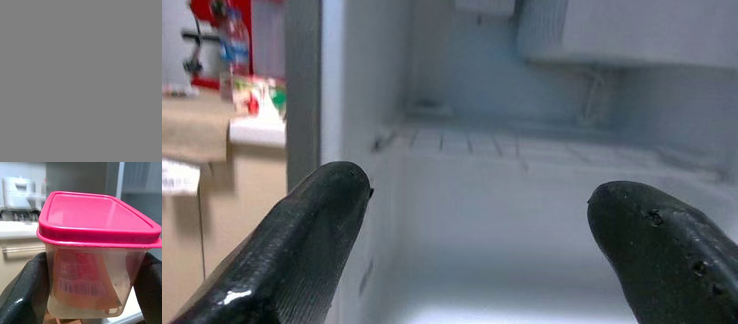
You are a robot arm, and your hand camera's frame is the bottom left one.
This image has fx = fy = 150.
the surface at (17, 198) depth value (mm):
796
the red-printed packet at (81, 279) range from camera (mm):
85
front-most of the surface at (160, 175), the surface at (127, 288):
surface at (127, 288)
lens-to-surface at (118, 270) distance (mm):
80
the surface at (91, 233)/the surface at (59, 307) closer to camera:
surface at (91, 233)
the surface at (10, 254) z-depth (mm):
594
